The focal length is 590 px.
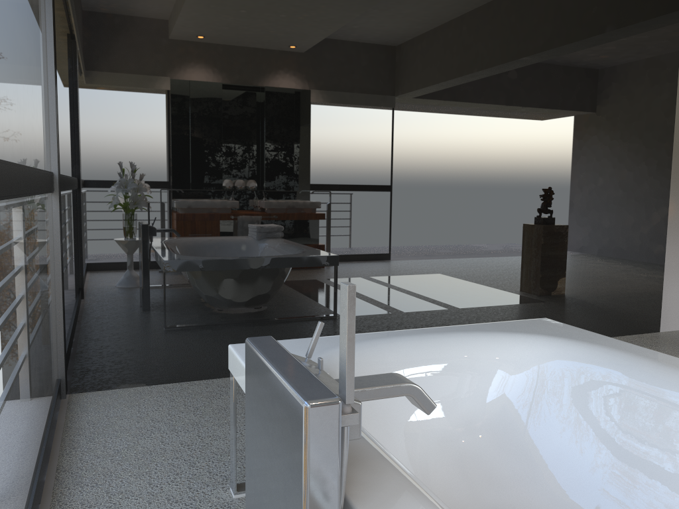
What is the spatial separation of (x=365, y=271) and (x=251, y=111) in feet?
3.61

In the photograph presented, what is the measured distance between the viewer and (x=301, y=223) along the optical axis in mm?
3246

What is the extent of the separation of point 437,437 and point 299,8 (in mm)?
2293

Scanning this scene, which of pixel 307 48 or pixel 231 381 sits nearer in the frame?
pixel 231 381

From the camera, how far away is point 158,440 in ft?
7.82

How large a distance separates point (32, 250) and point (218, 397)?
1.40 metres

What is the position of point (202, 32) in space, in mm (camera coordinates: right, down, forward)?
(-688, -1085, 2954)

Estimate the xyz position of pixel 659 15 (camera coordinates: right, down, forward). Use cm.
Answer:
(220, -161, 405)

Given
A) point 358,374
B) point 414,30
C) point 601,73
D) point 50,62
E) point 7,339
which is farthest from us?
point 601,73

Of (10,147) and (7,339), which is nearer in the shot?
(7,339)

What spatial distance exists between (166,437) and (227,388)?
61cm

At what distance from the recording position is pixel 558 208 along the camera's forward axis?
153 inches

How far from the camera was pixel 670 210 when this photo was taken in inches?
168

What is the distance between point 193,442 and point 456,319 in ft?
6.22

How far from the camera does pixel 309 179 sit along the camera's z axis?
3.24m

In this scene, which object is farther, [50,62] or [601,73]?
[601,73]

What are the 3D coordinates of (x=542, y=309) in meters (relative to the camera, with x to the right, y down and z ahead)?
(1.36, 0.41, 3.93)

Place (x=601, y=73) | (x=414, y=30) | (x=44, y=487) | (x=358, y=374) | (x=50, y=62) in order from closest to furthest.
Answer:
1. (x=358, y=374)
2. (x=44, y=487)
3. (x=50, y=62)
4. (x=414, y=30)
5. (x=601, y=73)

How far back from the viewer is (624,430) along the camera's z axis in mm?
1791

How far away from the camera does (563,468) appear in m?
1.88

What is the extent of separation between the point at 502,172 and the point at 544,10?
1.05 m

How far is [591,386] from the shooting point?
1.93 metres

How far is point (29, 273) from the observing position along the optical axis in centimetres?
320
